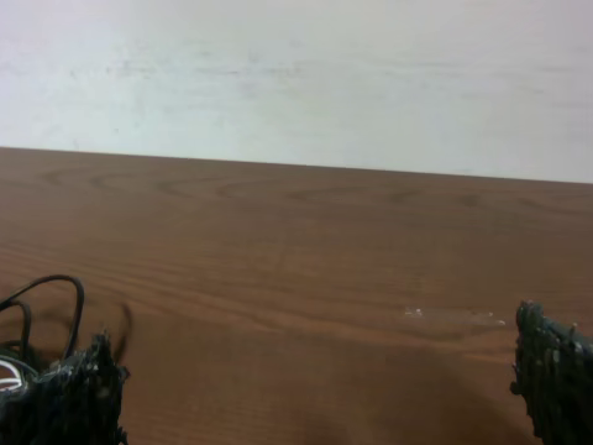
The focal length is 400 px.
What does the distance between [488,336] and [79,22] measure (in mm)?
680

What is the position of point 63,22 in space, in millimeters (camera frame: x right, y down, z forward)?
(-351, -301, 604)

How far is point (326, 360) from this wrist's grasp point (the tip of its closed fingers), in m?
0.226

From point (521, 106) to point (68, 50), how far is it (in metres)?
0.673

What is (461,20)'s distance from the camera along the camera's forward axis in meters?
0.497

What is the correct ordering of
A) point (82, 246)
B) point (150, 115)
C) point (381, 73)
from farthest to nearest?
point (150, 115)
point (381, 73)
point (82, 246)

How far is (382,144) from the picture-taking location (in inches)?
23.27

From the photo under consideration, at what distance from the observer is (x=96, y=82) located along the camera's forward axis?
2.094 feet

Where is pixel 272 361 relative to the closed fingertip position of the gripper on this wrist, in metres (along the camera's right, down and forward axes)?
(-0.020, 0.072, 0.213)

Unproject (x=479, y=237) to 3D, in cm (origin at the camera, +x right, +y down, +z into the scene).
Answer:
(20.8, 1.8, 44.9)

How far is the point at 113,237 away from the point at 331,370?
0.306m

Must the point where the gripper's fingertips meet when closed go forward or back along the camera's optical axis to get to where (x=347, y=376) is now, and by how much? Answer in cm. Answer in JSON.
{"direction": "forward", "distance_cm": 20.0}

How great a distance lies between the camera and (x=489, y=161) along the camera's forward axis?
0.571m

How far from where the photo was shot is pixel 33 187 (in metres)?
0.589

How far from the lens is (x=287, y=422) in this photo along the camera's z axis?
0.266m

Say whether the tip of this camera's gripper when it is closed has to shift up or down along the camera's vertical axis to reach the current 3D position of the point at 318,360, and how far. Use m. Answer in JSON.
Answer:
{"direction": "down", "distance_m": 0.072}

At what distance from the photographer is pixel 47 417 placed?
75mm

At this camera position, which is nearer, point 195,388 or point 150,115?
point 195,388

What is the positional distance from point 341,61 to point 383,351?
15.71 inches

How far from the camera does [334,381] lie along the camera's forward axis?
29.1 centimetres

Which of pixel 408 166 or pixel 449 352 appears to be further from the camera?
pixel 408 166

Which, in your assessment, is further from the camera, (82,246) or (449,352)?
(82,246)

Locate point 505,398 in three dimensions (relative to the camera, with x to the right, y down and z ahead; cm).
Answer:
(14.6, 12.2, 27.4)

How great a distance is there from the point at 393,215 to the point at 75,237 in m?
0.379

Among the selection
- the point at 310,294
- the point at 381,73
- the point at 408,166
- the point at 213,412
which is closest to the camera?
the point at 213,412

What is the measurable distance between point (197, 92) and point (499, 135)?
0.446 metres

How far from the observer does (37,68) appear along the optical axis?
2.128 feet
